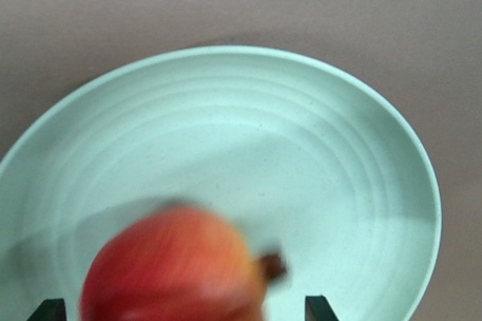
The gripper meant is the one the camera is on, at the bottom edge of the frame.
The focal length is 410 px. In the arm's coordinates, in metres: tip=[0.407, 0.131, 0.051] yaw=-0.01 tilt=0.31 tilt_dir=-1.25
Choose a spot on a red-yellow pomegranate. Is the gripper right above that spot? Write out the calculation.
Red-yellow pomegranate: at (177, 302)
Where the gripper would land: (186, 306)
Offset right in the image ≈ -0.003 m
Offset up in the image ≈ 0.009 m
Image right, in the arm's axes = (cos(yaw), sin(yaw)) = (cos(-0.01), sin(-0.01)) = (1.000, -0.010)
Image up, in the arm's axes = (-sin(yaw), cos(yaw)) = (0.010, 1.000)
Move = offset right × image right + offset up × image up = -0.003 × (1.000, -0.010) + 0.009 × (0.010, 1.000) = (-0.003, 0.009) m
Goal = tip + move = (0.407, 0.131) + (-0.003, 0.009) = (0.404, 0.140) m
Length of the move = √((-0.003)² + 0.009²) = 0.009 m
Lined up (within 0.02 m)? 0.009 < 0.02, so yes
